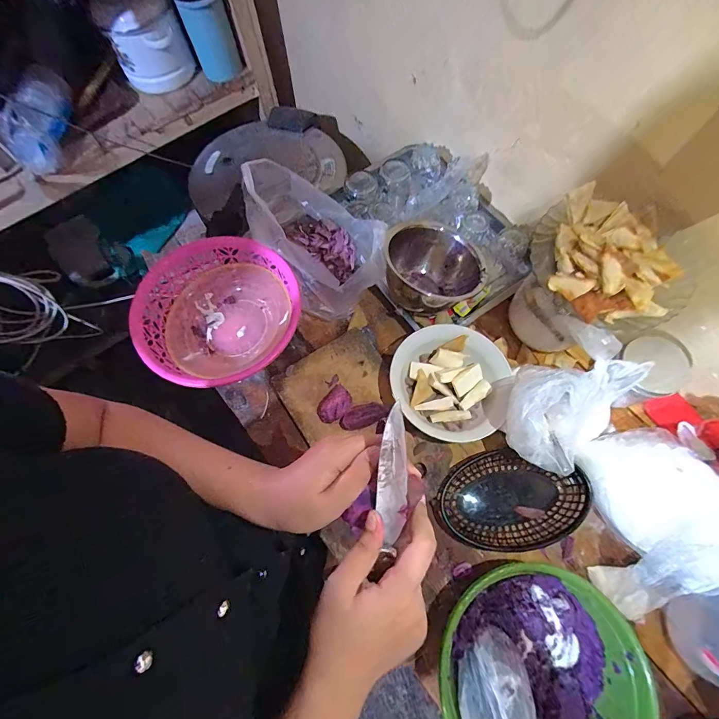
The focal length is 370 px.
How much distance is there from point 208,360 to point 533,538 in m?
0.572

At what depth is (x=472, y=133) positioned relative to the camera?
0.655m

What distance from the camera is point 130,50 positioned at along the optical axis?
2.644ft

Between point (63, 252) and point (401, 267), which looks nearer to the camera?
point (401, 267)

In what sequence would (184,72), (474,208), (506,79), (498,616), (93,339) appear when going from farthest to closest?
1. (93,339)
2. (184,72)
3. (474,208)
4. (506,79)
5. (498,616)

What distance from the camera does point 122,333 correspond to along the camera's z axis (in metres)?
1.195

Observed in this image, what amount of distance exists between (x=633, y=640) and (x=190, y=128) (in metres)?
1.307

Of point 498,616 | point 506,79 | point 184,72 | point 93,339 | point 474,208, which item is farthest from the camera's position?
point 93,339

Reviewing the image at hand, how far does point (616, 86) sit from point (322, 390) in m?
0.553

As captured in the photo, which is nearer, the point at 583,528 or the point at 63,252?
the point at 583,528

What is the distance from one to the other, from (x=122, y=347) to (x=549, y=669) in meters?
1.355

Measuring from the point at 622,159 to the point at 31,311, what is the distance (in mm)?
1349

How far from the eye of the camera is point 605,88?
450 millimetres

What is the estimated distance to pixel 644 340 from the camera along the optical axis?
1.774 ft

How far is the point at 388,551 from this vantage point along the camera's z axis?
28.8 centimetres

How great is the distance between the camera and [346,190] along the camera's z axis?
70.5 centimetres

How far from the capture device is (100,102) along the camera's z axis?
0.927 m

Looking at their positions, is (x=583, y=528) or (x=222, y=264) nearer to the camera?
(x=583, y=528)

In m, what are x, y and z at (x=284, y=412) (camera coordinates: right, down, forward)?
(-0.122, 0.086, 0.597)

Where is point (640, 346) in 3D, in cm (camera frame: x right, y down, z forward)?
(41.5, -1.9, 54.4)

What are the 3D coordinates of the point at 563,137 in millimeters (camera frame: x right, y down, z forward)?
(292, -318, 527)

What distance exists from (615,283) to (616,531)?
0.357 m

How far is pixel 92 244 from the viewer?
3.992ft
